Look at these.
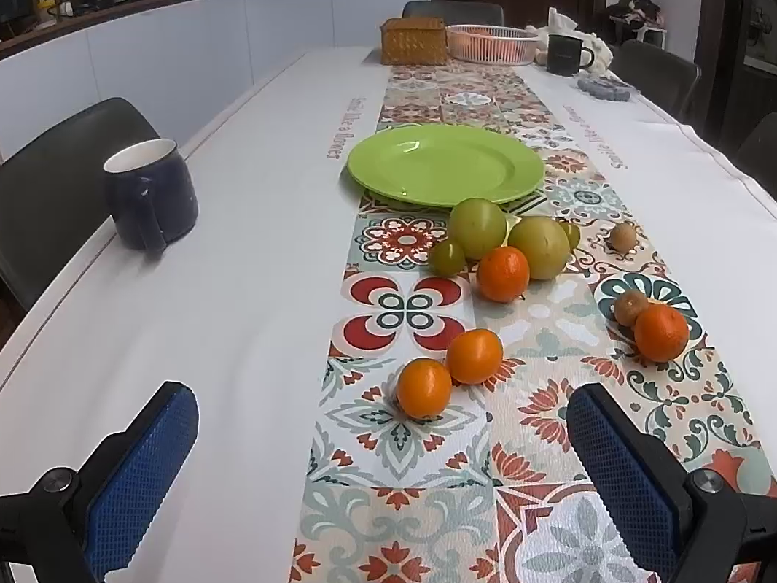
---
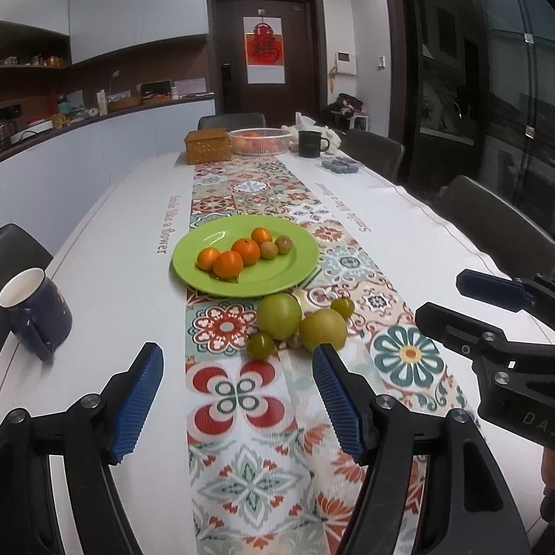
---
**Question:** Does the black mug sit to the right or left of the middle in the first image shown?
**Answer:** left

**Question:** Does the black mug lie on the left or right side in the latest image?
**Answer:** left

